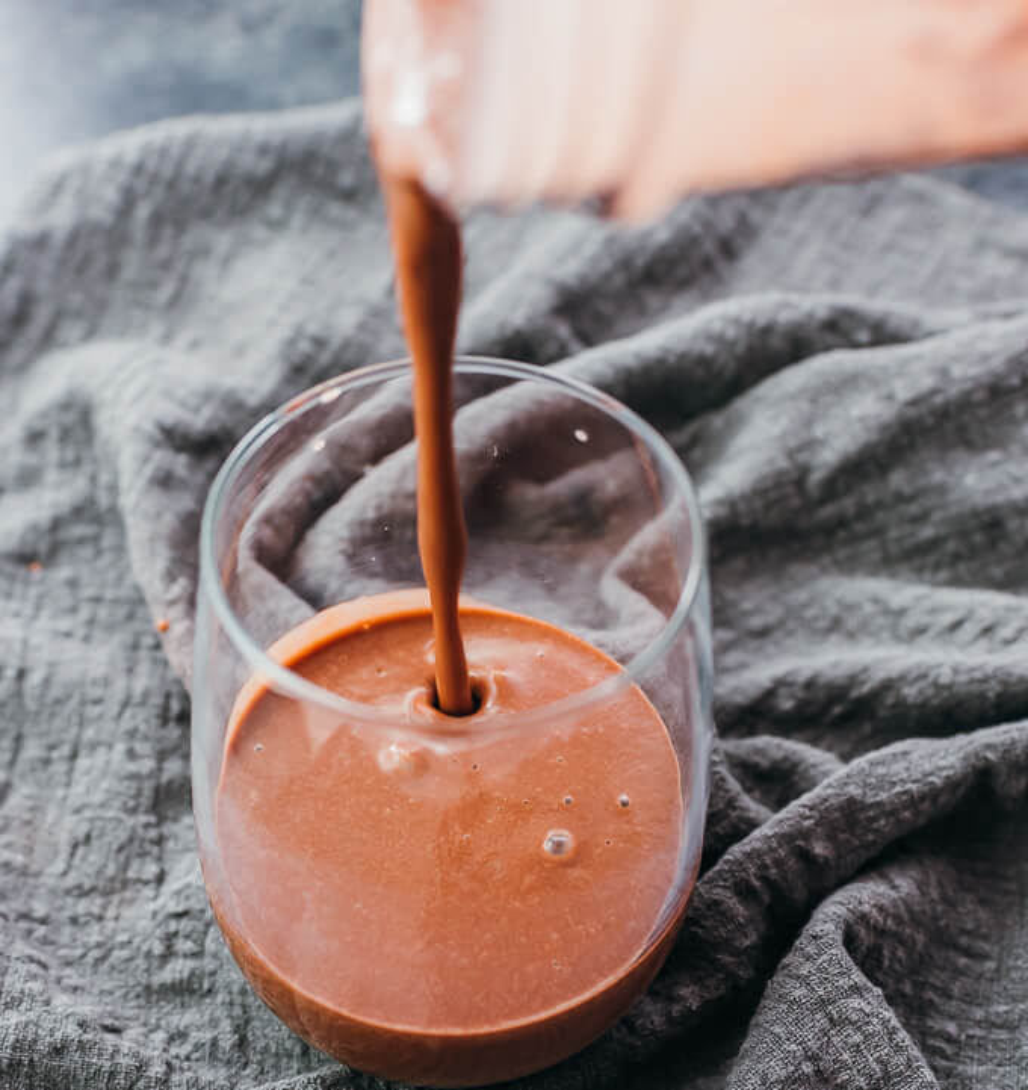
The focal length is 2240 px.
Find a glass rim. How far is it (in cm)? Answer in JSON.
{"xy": [375, 714], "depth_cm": 31.2}
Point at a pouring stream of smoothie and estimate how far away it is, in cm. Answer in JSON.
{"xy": [436, 414], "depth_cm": 33.6}
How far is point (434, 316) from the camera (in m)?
0.324
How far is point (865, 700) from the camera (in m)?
0.423
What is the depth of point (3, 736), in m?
0.417
